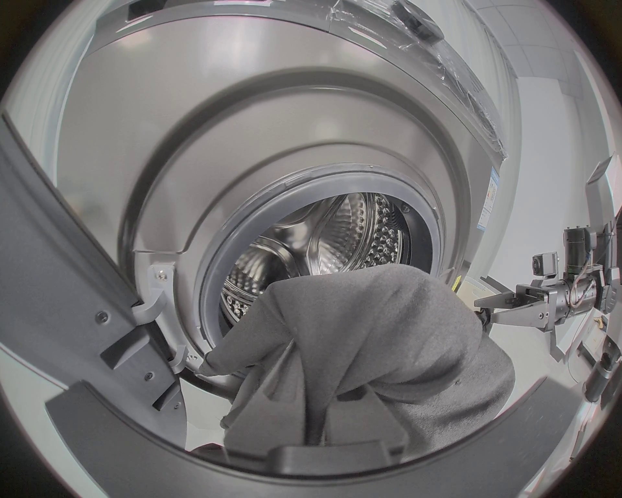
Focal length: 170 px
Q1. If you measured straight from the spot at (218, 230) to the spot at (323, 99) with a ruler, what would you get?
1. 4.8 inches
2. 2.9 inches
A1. 1

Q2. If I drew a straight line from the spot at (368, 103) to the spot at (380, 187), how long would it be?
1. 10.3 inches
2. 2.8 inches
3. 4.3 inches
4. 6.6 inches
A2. 2

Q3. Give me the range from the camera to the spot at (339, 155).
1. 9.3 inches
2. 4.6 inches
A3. 2

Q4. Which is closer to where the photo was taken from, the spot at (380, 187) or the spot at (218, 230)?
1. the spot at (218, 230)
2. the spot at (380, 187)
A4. 1

